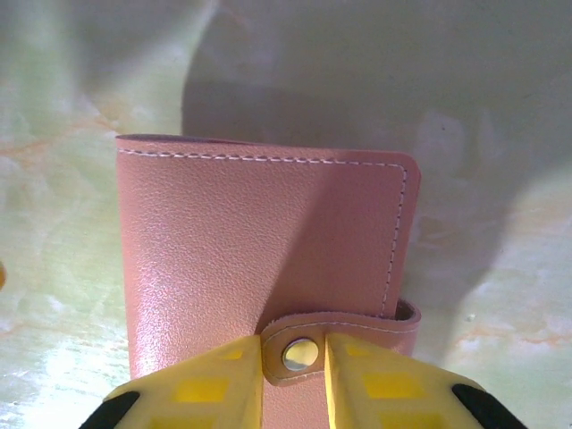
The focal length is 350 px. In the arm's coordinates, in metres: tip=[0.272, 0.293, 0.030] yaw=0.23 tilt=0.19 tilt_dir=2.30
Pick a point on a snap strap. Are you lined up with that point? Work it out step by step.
Snap strap: at (301, 355)
Spot straight below the gripper: (295, 351)
Gap right in the image ≈ 0.003 m
Gap up in the image ≈ 0.002 m
Image right, in the arm's axes = (cos(yaw), sin(yaw)) = (cos(0.23), sin(0.23)) = (0.974, 0.228)
Image up, in the arm's axes = (-sin(yaw), cos(yaw)) = (-0.228, 0.974)
Move = gap right · image right + gap up · image up = 0.003 · (0.974, 0.228) + 0.002 · (-0.228, 0.974) = (0.002, 0.003) m
Goal = tip + move = (0.272, 0.293) + (0.002, 0.003) = (0.274, 0.296) m
Distance to move = √(0.002² + 0.003²) = 0.004 m
Lined up (within 0.02 m)? 0.004 < 0.02, so yes
